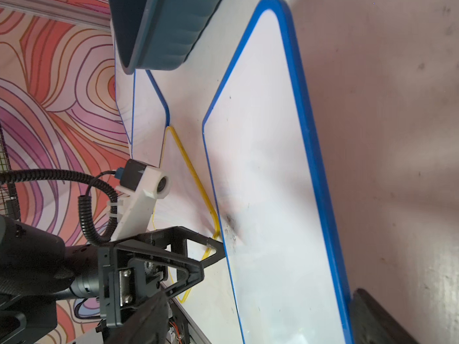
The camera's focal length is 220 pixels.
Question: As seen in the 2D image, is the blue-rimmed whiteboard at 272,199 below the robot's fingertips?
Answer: No.

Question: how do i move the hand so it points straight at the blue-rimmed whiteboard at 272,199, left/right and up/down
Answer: Jog 0.3 inches right and 0.3 inches up.

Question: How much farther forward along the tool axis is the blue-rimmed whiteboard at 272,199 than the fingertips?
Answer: Approx. 2.6 inches.

